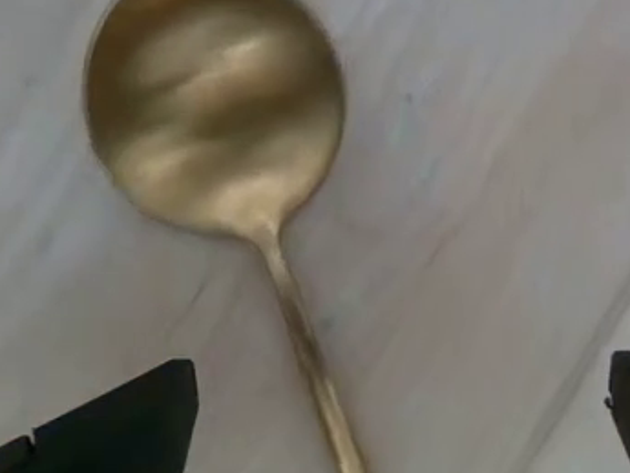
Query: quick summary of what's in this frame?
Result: A gold-colored metallic spoon with a round bowl lies on a pale, streaky surface, with dark gripper tips at the lower edges.
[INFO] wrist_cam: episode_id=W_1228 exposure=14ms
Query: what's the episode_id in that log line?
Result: The episode_id is W_1228.
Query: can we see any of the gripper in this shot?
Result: Yes, at the lower edges.
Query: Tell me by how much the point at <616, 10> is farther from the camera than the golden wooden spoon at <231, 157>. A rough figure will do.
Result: Approx. 0.03 m.
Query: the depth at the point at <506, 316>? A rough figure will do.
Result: Approx. 0.14 m.
